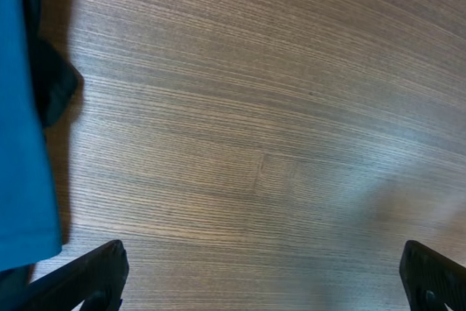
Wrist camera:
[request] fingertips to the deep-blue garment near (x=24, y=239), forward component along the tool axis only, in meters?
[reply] 0.10 meters
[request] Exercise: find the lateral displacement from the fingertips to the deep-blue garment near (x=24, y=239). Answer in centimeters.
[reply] 19 centimeters to the left
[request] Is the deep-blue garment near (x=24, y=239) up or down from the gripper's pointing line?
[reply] down
